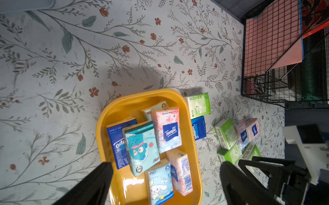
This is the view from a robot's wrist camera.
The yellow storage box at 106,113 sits 11.6 centimetres from the gripper's fingertips.
